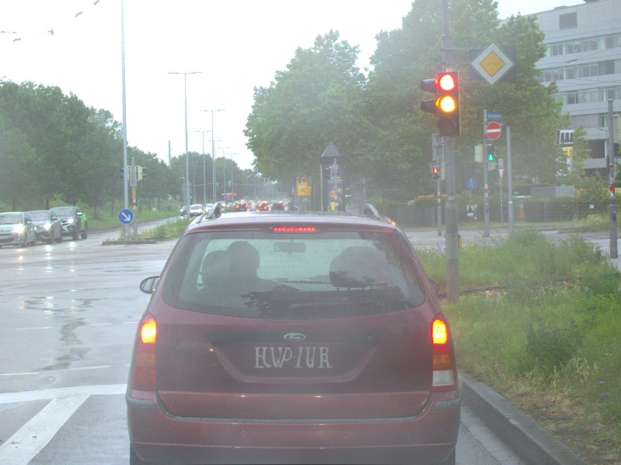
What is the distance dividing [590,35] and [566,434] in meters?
2.47

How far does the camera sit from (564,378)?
963cm

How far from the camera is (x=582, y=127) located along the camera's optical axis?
7215 mm

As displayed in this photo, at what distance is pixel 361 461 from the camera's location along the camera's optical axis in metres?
6.03

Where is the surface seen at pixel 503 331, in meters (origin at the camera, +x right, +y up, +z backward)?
(1.76, -0.91, -12.20)

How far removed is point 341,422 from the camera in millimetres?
6054

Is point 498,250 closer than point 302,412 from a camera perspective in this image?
No

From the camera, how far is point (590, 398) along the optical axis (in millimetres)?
9041

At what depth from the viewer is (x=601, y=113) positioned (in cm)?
707

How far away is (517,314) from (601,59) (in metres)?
6.60

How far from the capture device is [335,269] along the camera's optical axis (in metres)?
6.19

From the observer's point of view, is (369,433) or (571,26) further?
(571,26)

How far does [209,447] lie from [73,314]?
87 centimetres

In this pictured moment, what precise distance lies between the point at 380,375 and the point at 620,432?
2547mm

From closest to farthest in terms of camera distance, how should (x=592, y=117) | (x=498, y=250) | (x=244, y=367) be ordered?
(x=244, y=367) → (x=592, y=117) → (x=498, y=250)

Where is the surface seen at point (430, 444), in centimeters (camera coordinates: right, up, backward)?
(55, -97, -613)

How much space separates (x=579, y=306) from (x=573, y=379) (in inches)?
176

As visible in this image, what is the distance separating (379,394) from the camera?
607 cm

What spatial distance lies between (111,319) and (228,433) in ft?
2.44

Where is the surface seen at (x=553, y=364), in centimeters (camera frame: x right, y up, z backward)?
(177, -95, -971)

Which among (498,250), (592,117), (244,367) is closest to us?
(244,367)

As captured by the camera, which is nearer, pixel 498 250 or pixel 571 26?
pixel 571 26

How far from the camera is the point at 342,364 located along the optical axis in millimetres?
6046
